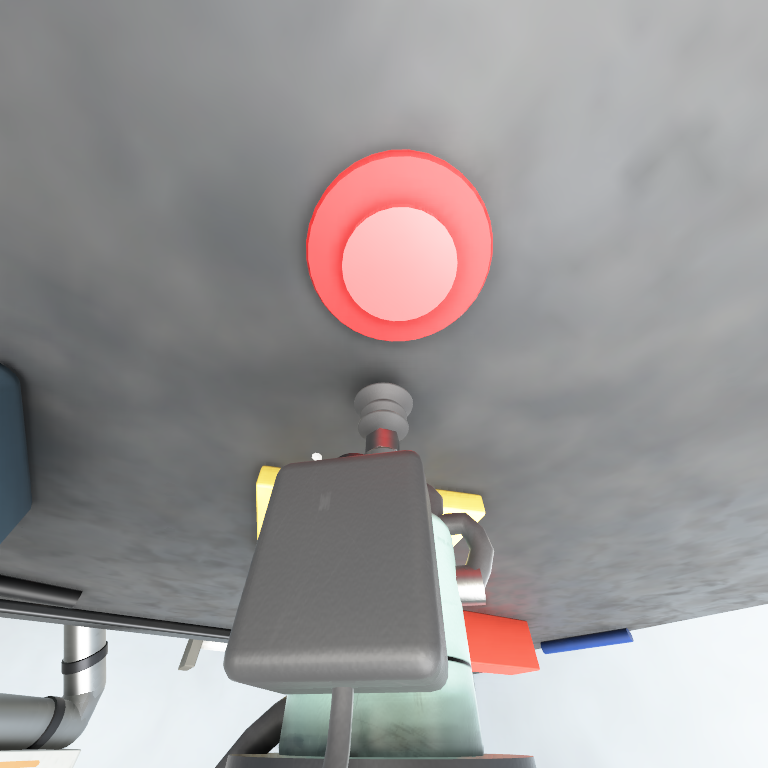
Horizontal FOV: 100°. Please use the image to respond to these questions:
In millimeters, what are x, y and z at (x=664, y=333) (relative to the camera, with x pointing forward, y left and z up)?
(127, -112, 20)

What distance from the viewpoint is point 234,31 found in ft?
0.24

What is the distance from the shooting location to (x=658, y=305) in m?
0.12

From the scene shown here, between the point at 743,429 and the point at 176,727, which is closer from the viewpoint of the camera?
the point at 743,429

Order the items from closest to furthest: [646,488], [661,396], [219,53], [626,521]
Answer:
[219,53] → [661,396] → [646,488] → [626,521]

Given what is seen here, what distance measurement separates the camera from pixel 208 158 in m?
0.09

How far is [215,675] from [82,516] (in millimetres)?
1680

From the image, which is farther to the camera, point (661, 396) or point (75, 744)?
point (75, 744)

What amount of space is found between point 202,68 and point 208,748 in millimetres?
1969

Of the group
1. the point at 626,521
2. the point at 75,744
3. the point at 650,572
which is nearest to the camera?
the point at 626,521

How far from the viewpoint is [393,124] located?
0.276 ft

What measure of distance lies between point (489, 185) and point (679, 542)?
328 millimetres

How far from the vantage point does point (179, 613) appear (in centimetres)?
40.2

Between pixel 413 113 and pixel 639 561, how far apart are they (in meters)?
0.38

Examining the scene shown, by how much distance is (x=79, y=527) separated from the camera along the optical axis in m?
0.24

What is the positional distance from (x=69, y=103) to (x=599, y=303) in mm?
170

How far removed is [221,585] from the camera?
33.0 cm

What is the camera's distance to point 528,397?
151mm

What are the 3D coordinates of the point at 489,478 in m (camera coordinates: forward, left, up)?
(0.197, -0.065, -0.058)

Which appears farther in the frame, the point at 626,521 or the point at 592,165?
the point at 626,521

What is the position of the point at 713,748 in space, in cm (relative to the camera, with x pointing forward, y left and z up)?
(72.5, -75.0, -83.0)

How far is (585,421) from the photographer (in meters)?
0.16

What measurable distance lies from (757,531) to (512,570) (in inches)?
7.38
